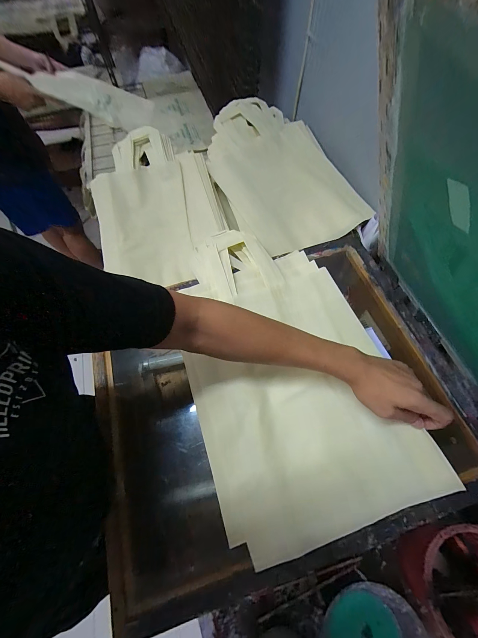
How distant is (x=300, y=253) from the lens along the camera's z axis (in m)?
0.561

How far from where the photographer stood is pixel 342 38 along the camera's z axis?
2.427 feet

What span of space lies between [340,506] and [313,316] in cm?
29.4

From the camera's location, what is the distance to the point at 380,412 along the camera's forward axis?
0.363 m

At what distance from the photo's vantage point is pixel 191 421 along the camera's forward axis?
1.678 ft

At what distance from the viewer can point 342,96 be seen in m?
0.855

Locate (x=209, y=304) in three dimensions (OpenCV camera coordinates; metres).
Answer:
(-0.039, -0.018, 0.341)

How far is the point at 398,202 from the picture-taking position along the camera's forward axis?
1.046 feet

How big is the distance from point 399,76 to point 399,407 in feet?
1.165

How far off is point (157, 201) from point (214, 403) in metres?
0.591

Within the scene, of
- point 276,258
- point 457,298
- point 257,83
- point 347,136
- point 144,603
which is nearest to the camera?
point 457,298

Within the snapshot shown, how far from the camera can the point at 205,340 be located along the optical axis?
13.21 inches

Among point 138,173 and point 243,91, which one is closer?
point 138,173

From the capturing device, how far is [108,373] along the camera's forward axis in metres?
0.474

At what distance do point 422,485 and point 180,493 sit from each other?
373 millimetres

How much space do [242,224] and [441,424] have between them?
658 millimetres

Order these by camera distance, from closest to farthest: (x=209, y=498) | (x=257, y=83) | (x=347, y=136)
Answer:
1. (x=209, y=498)
2. (x=347, y=136)
3. (x=257, y=83)

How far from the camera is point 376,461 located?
1.203 ft

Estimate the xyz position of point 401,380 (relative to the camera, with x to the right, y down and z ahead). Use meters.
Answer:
(0.220, 0.083, 0.354)

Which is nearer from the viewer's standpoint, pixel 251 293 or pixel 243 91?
pixel 251 293

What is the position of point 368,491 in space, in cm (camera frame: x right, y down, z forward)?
(17.6, 23.5, 35.7)

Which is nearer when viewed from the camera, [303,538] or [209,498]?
[303,538]

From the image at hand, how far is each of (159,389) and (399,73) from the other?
1.958 feet
